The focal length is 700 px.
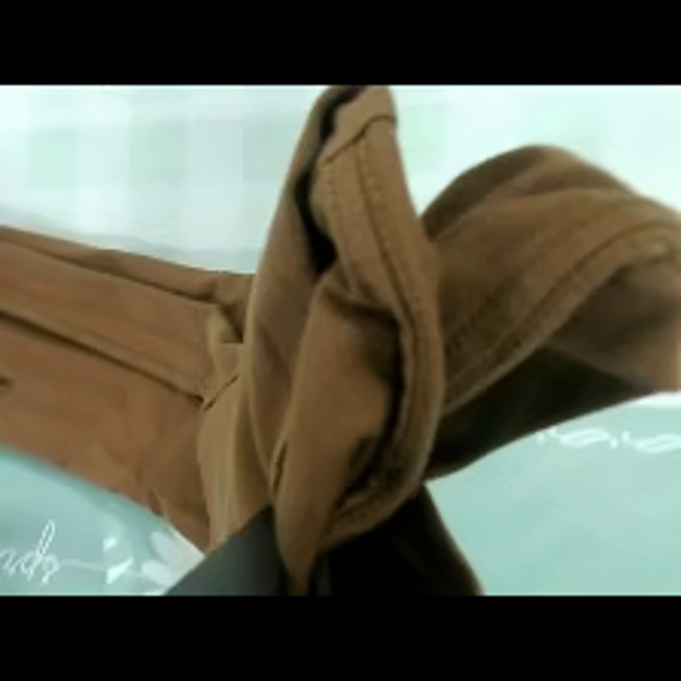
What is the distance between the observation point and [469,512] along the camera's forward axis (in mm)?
386

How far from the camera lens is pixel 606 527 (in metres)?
0.36

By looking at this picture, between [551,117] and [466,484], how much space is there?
200 millimetres

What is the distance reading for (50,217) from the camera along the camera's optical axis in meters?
0.44

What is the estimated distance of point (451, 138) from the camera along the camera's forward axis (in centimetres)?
38.0

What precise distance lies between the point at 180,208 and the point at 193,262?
37mm

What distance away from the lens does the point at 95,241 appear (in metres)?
0.43

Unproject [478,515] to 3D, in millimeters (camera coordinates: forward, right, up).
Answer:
(384, 101, -76)

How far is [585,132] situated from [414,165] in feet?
0.29

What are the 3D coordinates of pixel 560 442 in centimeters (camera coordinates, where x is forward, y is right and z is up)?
(37.0, 14.1, -3.4)

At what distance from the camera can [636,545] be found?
1.171 feet

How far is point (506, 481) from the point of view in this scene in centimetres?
37.9

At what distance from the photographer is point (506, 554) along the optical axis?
379 mm

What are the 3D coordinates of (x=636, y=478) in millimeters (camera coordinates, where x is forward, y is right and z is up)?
(357, 174, -51)

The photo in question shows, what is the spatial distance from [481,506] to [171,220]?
245 millimetres

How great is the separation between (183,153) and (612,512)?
31.3cm

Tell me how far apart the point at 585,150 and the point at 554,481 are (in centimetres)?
17.2

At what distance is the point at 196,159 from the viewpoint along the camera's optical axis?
1.367 ft
